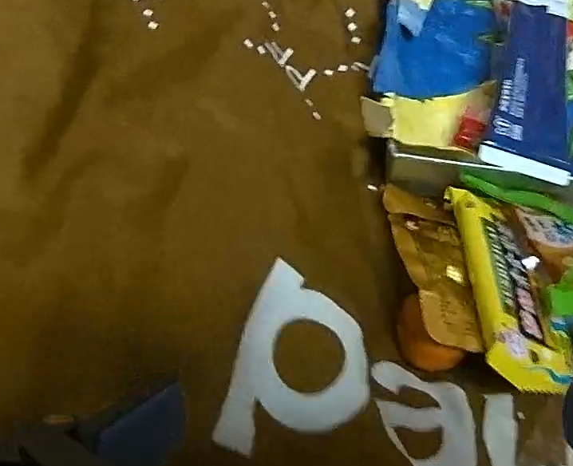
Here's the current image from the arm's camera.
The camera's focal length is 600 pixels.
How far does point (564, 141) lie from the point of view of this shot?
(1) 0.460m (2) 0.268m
2
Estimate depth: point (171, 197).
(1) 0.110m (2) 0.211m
2
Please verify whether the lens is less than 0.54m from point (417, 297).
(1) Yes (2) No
1
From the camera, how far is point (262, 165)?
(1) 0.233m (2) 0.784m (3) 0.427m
1
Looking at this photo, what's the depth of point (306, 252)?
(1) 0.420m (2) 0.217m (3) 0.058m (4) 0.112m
2
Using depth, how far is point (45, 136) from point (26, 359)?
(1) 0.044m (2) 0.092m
2
